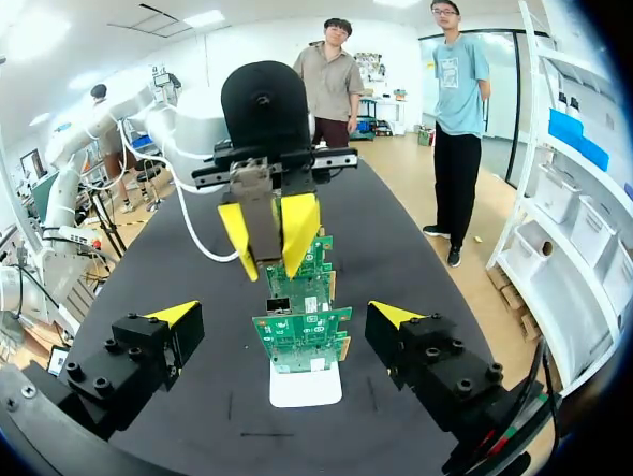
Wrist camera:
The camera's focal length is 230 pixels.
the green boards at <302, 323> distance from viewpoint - 15 cm
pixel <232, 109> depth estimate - 14 cm
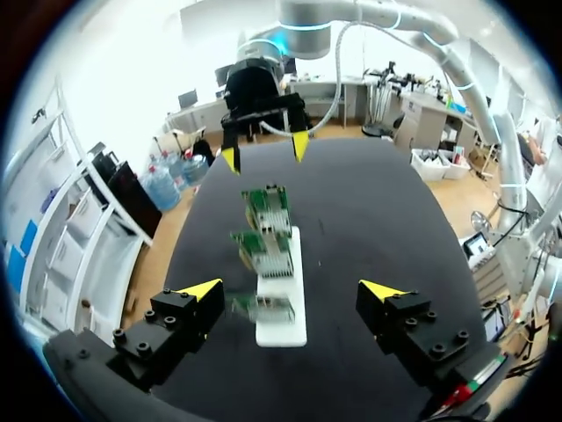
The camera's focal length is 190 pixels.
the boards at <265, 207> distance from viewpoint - 27 cm
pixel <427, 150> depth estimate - 152 cm
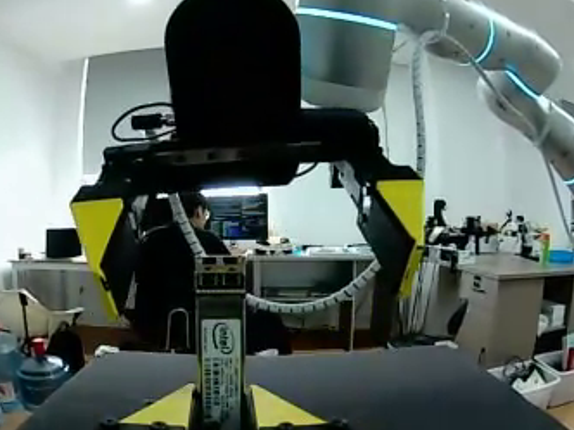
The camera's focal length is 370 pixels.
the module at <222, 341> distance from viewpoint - 9 cm
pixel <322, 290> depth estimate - 288 cm
